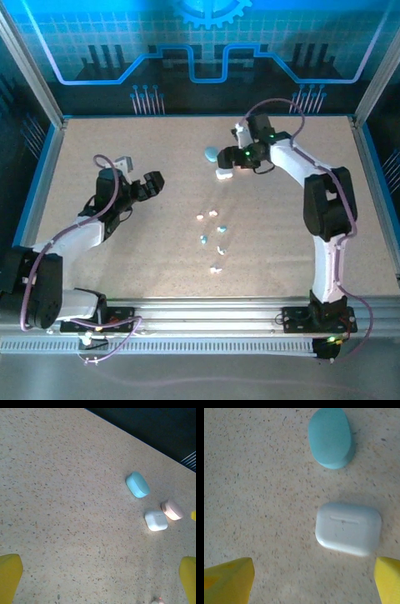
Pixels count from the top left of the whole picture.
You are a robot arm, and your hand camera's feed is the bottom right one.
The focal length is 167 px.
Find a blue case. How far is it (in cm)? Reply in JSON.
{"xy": [330, 436], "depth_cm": 15.4}
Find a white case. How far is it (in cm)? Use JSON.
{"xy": [348, 528], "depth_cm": 14.6}
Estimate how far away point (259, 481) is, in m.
0.223
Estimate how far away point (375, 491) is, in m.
0.158
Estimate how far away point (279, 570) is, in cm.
20.1
